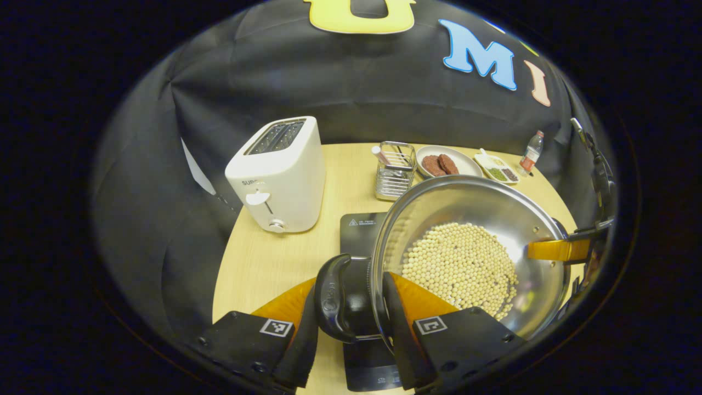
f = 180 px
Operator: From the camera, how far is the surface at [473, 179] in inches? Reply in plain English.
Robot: Roughly 7.6 in.
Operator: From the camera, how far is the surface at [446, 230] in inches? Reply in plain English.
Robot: Roughly 8.4 in.
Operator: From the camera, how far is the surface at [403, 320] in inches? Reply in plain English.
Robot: Roughly 3.0 in.
